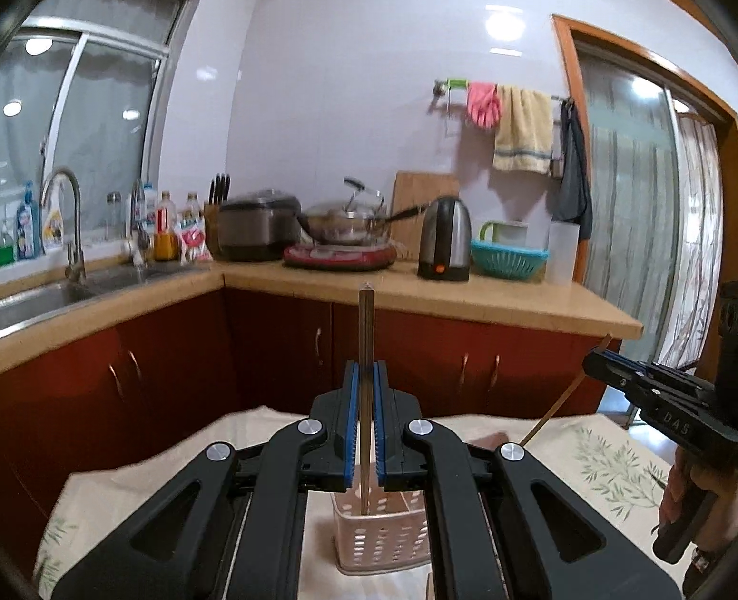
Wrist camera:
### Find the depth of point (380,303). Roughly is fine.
650 millimetres

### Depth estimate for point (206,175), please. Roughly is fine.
1238 millimetres

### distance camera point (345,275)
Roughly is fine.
783 millimetres

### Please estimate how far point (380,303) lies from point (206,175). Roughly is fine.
1224 millimetres

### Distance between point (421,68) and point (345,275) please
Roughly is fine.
991 millimetres

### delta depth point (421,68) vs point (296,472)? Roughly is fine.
900 millimetres

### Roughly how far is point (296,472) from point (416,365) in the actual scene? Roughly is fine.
628 millimetres

